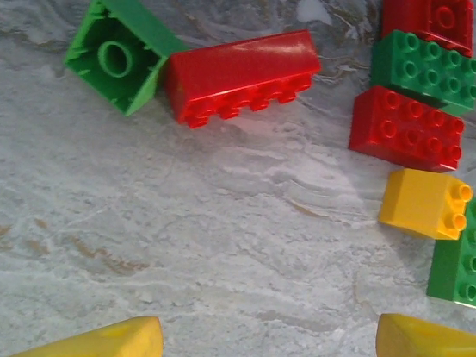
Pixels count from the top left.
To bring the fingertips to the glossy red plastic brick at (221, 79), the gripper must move 0.019 metres left, 0.060 metres up and 0.073 metres forward.
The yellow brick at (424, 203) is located 0.127 metres from the end effector's fingertips.
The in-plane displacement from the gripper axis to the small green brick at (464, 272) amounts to 0.114 metres right and 0.045 metres down.
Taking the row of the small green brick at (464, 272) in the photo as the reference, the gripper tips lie below it.
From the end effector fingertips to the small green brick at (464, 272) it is 0.152 metres.
